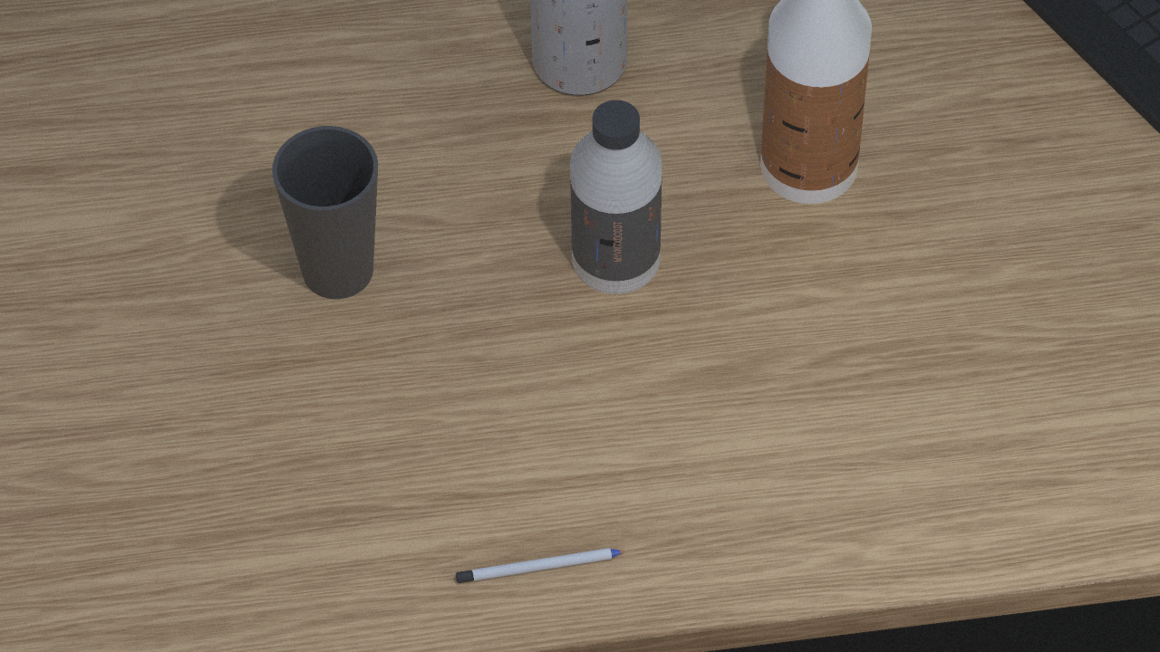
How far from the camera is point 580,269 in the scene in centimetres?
213.5

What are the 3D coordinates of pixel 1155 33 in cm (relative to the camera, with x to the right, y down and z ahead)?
(40.0, -20.4, 224.3)

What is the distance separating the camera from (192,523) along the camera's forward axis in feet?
6.694

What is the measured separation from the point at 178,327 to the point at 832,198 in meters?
0.448

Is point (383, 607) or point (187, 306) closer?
point (383, 607)

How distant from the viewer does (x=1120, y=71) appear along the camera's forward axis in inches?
87.59

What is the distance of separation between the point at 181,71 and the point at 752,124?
1.311 feet

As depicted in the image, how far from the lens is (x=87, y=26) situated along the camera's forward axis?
2.272 meters

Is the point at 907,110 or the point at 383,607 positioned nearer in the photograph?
the point at 383,607

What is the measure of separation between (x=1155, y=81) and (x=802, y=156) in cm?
26.9

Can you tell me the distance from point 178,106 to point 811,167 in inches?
17.45

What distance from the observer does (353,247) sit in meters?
2.088

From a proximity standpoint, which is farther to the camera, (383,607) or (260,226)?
(260,226)

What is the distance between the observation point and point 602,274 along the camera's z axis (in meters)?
2.122

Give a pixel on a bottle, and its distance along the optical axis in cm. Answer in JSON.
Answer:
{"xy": [615, 202], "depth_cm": 205.4}

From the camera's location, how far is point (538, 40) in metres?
2.202

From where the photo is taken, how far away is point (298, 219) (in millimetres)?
2058

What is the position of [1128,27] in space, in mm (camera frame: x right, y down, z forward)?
(383, -208, 2247)
